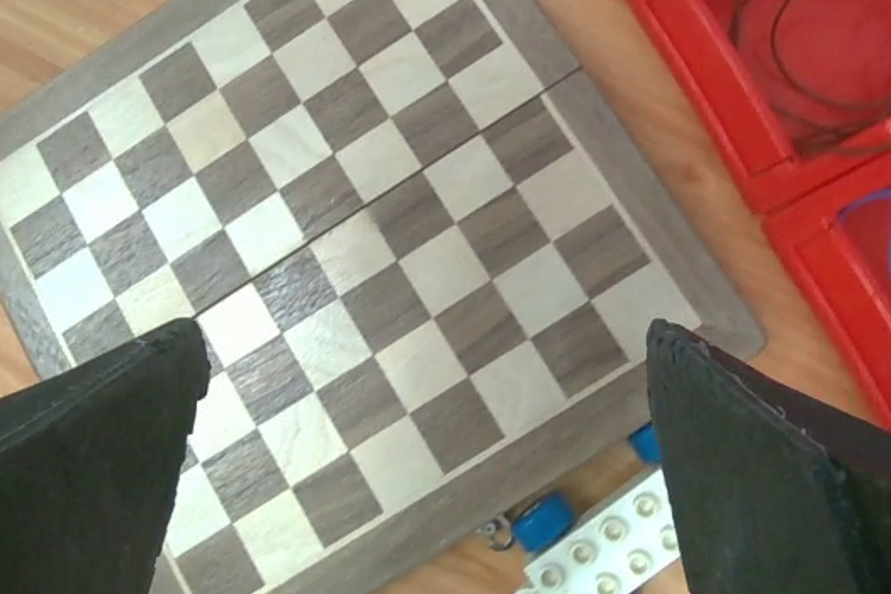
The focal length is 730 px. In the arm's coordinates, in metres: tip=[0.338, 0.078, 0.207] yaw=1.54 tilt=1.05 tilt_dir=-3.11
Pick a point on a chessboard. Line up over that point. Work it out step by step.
Chessboard: pixel (330, 204)
Going straight down, the gripper lands at: (475, 356)
Gap right in the image ≈ -0.065 m
Gap up in the image ≈ 0.068 m
Image right, in the arm's axes = (cos(yaw), sin(yaw)) = (cos(1.54), sin(1.54)) = (0.031, 1.000)
Image up, in the arm's axes = (-sin(yaw), cos(yaw)) = (-1.000, 0.031)
Move = gap right × image right + gap up × image up = -0.065 × (0.031, 1.000) + 0.068 × (-1.000, 0.031) = (-0.070, -0.063) m
Goal = tip + move = (0.338, 0.078) + (-0.070, -0.063) = (0.268, 0.015) m
Length of the move = √((-0.070)² + (-0.063)²) = 0.094 m
Lined up before the move (within 0.02 m)? 0.094 ≥ 0.02, so no
